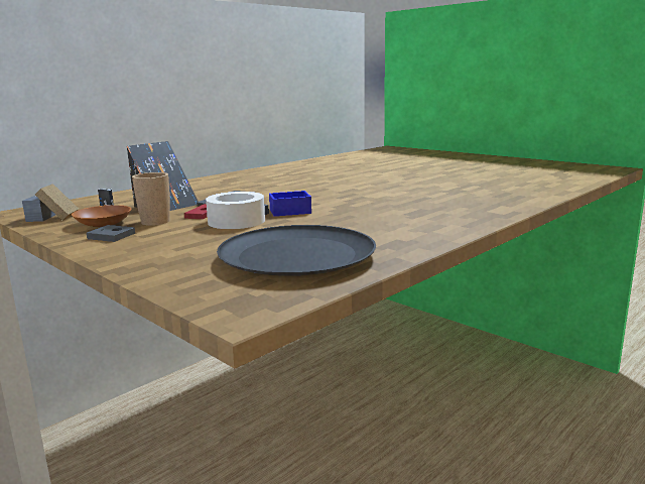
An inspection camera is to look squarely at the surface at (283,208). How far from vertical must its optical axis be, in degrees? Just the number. 90
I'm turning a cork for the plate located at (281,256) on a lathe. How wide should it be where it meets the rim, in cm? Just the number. 23.8
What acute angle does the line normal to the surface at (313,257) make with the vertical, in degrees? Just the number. 0
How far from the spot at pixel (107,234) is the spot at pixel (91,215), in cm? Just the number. 17.2
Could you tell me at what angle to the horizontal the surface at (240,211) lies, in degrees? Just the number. 90
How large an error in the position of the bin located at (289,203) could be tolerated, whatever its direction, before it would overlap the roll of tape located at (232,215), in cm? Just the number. 2.2
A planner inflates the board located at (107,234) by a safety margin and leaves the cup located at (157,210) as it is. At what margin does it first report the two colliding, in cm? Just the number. 5.4
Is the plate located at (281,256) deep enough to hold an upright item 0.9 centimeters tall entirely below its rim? yes
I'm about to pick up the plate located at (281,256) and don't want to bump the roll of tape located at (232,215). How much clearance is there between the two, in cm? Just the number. 8.6
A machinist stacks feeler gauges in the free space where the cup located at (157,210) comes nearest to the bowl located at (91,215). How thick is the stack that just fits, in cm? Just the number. 1.6
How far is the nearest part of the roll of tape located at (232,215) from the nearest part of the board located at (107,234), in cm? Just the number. 13.4
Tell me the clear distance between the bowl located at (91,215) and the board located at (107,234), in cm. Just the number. 1.5
